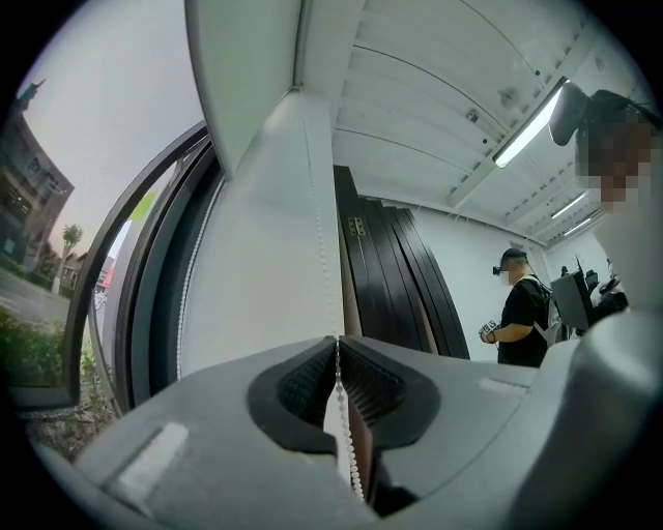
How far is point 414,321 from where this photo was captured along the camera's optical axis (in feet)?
1.317

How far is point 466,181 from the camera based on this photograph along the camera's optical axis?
147.3 centimetres

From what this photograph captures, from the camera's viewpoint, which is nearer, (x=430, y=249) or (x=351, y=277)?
(x=351, y=277)

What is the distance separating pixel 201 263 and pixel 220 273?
0.042m

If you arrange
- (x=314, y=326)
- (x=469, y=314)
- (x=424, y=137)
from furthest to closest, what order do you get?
(x=469, y=314) → (x=424, y=137) → (x=314, y=326)

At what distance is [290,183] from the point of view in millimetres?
312

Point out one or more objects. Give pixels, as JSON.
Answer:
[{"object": "white panelled ceiling", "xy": [435, 92]}, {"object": "bead chain", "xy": [323, 248]}, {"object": "lit strip light", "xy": [529, 130]}]

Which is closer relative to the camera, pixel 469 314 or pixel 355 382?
pixel 355 382

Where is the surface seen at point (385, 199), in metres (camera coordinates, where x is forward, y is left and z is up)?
(1.737, -0.648, 0.761)

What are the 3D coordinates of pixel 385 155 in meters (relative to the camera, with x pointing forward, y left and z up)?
(1.346, -0.546, 1.079)

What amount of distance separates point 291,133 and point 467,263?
7.534 feet

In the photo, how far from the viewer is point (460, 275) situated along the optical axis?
1.541m

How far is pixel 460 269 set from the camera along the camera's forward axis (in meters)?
1.579

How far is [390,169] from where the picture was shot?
148.7 cm

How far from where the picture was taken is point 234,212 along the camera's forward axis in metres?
0.262

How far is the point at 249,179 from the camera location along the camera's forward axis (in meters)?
0.299

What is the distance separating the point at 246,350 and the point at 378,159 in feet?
5.879

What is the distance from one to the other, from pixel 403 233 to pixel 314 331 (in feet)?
1.524
